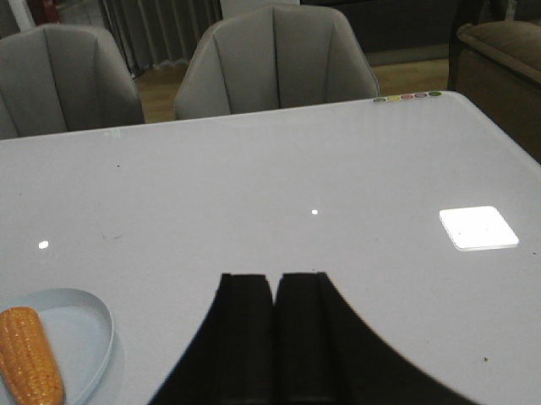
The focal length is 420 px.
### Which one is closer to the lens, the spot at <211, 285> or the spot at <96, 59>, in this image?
spot at <211, 285>

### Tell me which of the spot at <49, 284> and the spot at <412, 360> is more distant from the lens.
spot at <49, 284>

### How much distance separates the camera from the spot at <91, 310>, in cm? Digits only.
46.9

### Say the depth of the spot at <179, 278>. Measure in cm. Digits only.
50.0

